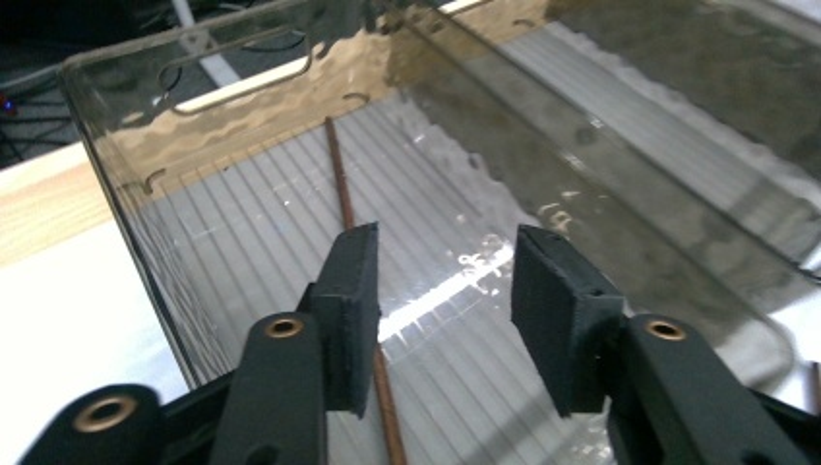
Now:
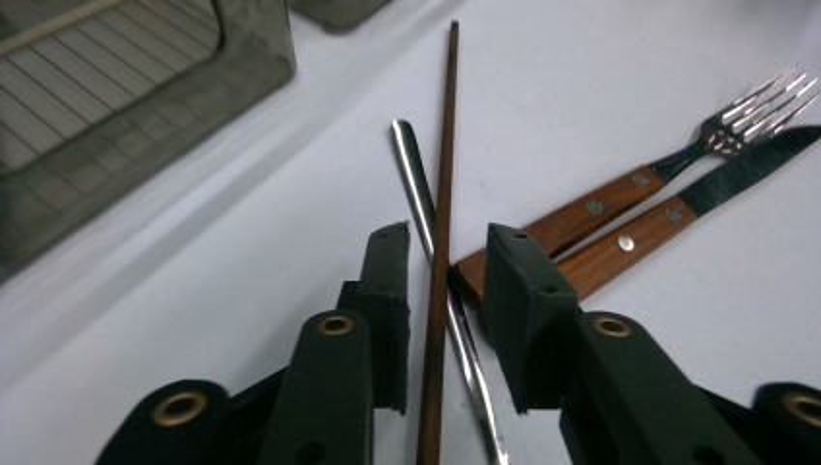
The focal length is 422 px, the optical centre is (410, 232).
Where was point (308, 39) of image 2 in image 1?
hidden
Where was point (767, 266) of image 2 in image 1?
out of view
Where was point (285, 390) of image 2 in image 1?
on the gripper
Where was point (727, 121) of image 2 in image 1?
out of view
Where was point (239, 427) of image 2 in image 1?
on the gripper
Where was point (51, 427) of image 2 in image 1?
out of view
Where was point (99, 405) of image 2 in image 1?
out of view
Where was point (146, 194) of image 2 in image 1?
out of view
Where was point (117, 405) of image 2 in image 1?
out of view
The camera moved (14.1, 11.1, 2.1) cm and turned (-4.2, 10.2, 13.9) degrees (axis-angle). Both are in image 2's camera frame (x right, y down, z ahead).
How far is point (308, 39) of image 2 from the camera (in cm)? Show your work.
Same point in image 1: hidden, so can't triangulate
Depth ~ 20.8 cm
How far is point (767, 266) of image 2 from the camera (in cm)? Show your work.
Same point in image 1: out of view, so can't triangulate
Depth ~ 16.5 cm
